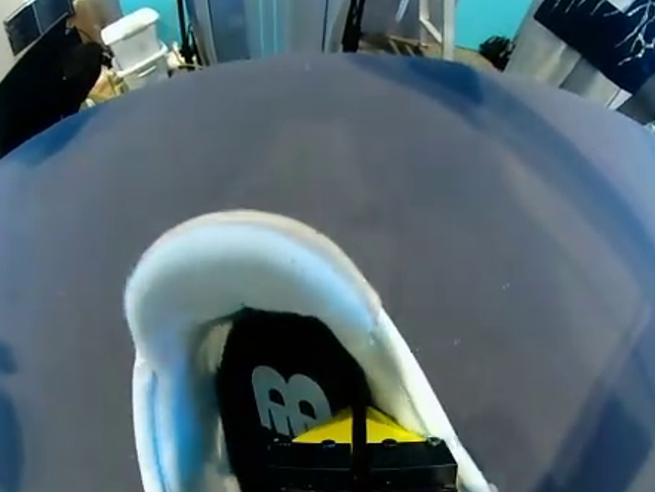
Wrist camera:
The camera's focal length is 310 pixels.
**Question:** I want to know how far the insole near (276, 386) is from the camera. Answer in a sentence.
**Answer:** The distance from the camera to the insole near (276, 386) is 11.2 cm.

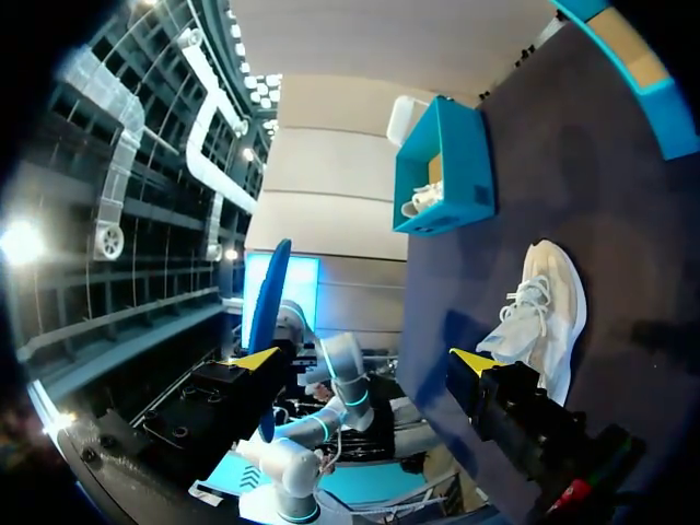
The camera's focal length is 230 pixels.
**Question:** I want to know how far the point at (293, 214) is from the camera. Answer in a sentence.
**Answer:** The distance from the camera to the point at (293, 214) is 207.2 cm.

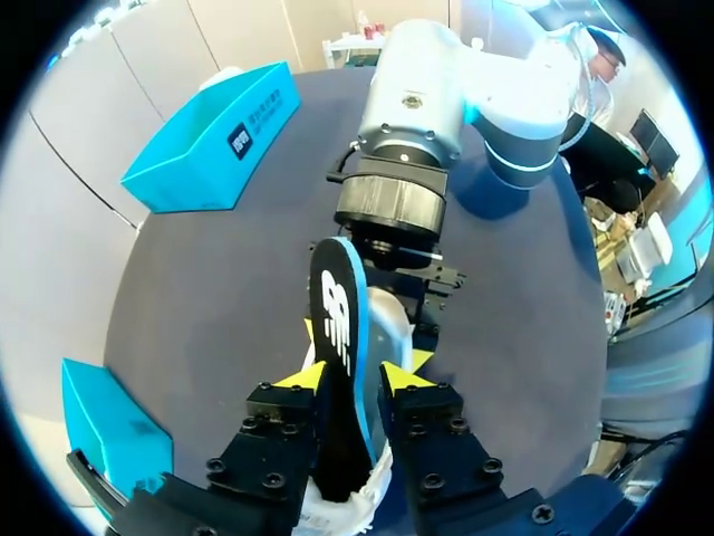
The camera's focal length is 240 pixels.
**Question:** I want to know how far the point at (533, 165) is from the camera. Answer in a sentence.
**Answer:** The distance from the camera to the point at (533, 165) is 18.2 cm.

